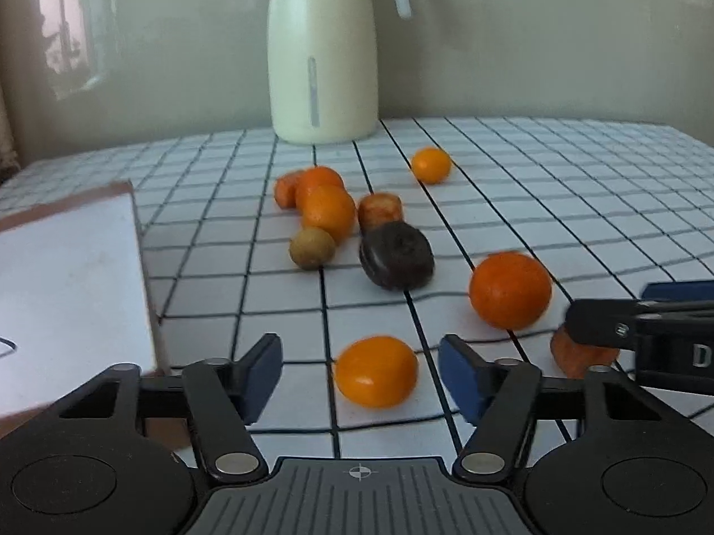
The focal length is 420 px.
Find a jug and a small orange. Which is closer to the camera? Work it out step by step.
Jug: pixel (325, 35), depth ~ 41.5 cm
Small orange: pixel (376, 372), depth ~ 15.5 cm
Depths: 15.5 < 41.5
Answer: small orange
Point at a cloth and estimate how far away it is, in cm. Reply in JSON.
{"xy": [613, 191], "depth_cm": 35.6}
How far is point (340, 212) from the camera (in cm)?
26.8
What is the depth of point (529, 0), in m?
0.53
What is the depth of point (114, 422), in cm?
6.5
